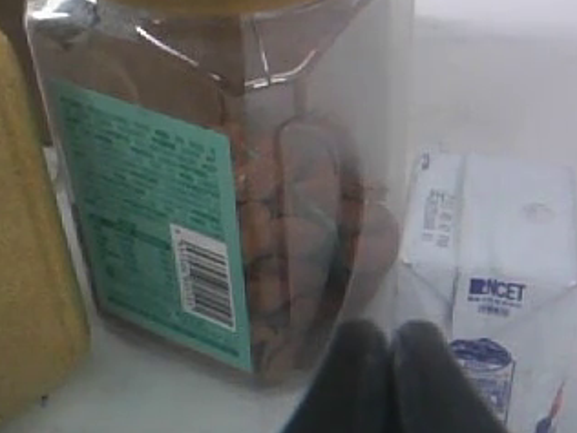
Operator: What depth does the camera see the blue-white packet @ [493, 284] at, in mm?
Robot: 224 mm
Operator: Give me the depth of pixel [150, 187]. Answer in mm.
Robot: 276 mm
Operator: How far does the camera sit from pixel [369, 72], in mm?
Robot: 276 mm
